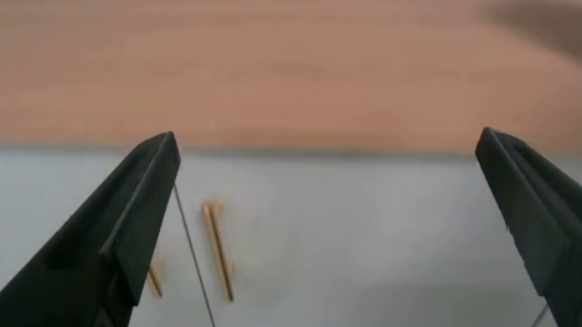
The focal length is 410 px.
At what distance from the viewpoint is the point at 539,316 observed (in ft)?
1.578

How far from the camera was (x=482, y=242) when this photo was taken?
0.397 metres

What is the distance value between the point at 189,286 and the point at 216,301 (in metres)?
0.043

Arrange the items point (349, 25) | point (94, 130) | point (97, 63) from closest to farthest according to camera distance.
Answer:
point (94, 130) → point (97, 63) → point (349, 25)

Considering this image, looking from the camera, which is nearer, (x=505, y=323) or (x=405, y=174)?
(x=405, y=174)

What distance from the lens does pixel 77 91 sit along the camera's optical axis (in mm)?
345

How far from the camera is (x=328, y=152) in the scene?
333 millimetres

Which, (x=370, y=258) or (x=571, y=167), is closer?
(x=571, y=167)

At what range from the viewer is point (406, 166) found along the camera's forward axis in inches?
13.34

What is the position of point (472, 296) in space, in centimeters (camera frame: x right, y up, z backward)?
(21.2, -15.6, -45.9)

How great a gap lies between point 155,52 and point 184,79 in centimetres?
8.0

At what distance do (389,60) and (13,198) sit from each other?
397 millimetres

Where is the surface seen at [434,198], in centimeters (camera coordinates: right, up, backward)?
(13.2, -3.2, -36.2)

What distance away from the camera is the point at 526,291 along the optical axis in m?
0.446

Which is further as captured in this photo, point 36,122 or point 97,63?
point 97,63

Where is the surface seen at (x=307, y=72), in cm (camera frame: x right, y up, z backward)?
(1.5, 8.5, -37.2)

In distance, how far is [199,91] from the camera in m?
0.342

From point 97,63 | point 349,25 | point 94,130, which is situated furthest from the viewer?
point 349,25

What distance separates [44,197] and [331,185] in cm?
28.0

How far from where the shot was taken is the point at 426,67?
1.250 feet

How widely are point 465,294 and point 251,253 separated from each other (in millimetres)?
253

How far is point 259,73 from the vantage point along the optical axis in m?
0.369

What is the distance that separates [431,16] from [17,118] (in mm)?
471
